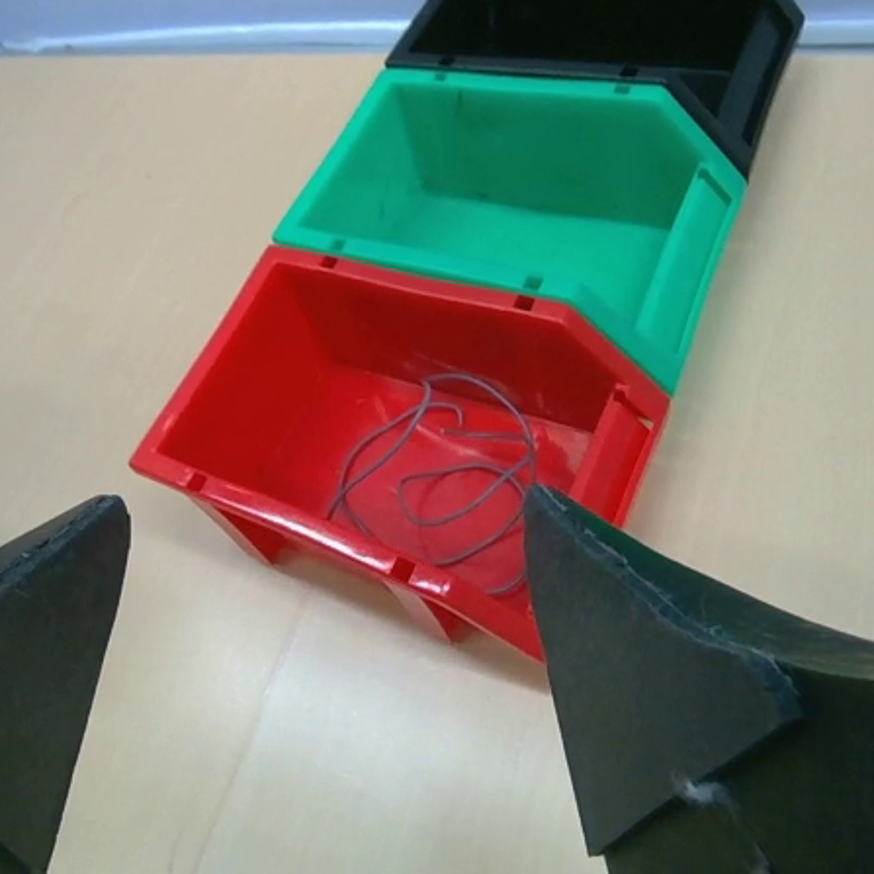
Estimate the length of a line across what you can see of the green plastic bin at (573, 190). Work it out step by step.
Actual size ≈ 18.0 cm
Edge pixels: (353, 119), (718, 260)
Size in the image = sqrt((718 - 353)^2 + (260 - 119)^2) = 391 px
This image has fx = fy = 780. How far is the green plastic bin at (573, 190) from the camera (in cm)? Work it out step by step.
Depth = focal length * actual size / size in the image = 780 * 18.0 / 391 = 35.9 cm
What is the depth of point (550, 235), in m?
0.403
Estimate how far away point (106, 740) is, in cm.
33.2
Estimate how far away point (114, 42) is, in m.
0.660
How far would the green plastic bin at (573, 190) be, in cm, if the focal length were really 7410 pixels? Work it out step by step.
Depth = focal length * actual size / size in the image = 7410 * 18.0 / 391 = 341.1 cm
